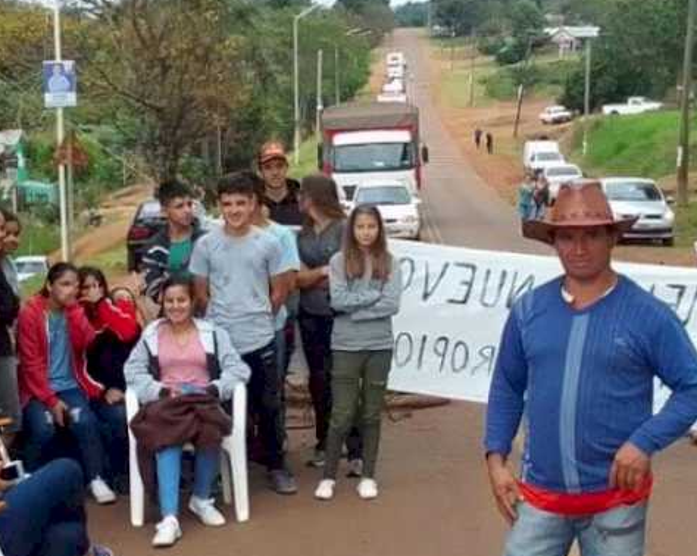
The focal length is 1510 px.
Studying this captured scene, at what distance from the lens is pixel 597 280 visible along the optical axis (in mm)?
4557

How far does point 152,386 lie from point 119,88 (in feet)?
83.5

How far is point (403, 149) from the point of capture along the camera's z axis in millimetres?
36729

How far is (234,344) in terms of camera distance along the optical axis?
8.32m

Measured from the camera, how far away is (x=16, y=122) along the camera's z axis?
3384 centimetres

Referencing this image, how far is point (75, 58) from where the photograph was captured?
108 ft

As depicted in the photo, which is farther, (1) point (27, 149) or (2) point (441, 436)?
(1) point (27, 149)

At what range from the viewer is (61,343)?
844cm

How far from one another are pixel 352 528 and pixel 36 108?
1095 inches

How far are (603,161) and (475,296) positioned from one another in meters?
60.5

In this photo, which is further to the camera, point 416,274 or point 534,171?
point 534,171

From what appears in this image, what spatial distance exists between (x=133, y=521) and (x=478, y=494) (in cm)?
194

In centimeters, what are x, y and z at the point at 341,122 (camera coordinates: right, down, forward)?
(-16, -387, 3766)

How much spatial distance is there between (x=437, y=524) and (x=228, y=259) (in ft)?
6.13

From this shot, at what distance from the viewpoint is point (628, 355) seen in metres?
4.49

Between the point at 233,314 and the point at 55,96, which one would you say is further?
the point at 55,96

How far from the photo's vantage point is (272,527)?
7796mm

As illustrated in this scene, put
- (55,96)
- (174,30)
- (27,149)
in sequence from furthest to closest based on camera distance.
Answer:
(27,149) → (174,30) → (55,96)

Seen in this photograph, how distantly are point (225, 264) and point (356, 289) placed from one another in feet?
2.46

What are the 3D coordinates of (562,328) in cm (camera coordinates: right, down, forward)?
(65, 15, 456)

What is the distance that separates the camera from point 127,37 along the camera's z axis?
3220cm

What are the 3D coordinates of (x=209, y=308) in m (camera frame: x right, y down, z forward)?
(-0.77, 0.17, 8.41)

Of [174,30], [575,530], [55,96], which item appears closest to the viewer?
[575,530]
